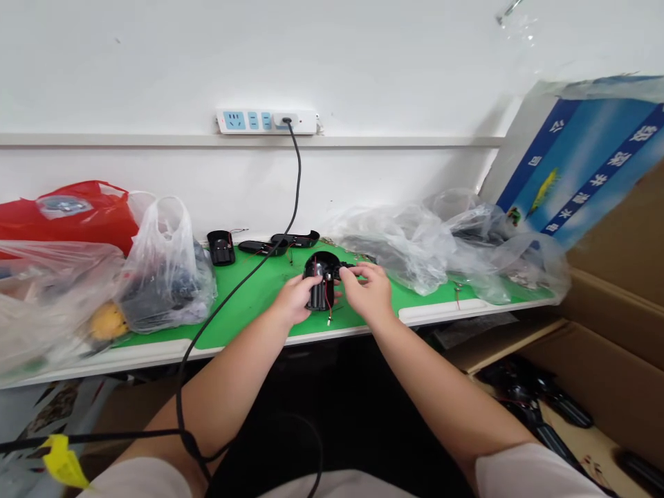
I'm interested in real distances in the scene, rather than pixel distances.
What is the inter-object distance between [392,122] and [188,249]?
537 mm

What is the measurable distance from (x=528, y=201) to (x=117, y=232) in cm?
87.7

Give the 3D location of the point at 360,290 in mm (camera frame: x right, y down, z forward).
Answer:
(42, 84, 334)

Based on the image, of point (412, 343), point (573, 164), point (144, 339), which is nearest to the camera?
point (412, 343)

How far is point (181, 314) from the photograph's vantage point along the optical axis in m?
0.34

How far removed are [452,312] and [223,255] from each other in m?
0.54

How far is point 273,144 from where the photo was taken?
17.26 inches

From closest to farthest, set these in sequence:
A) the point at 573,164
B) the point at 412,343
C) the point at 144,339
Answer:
the point at 412,343
the point at 144,339
the point at 573,164

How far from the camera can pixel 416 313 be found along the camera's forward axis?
16.90 inches

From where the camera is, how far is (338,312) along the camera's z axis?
40.0cm

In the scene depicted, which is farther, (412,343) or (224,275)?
(224,275)

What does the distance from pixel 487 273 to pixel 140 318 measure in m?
0.65

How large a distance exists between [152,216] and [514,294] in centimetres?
71.4

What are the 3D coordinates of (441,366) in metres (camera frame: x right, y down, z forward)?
(0.140, 0.202, 0.291)

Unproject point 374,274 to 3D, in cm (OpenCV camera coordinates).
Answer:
(6.6, 5.3, 35.0)

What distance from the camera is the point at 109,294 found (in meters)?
0.31

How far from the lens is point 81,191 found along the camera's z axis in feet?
1.33

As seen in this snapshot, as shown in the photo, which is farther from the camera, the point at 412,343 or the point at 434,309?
the point at 434,309

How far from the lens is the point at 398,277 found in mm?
502

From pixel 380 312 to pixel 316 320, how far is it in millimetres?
140

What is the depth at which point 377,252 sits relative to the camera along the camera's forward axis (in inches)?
22.55

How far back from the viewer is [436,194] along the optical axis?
0.64 m
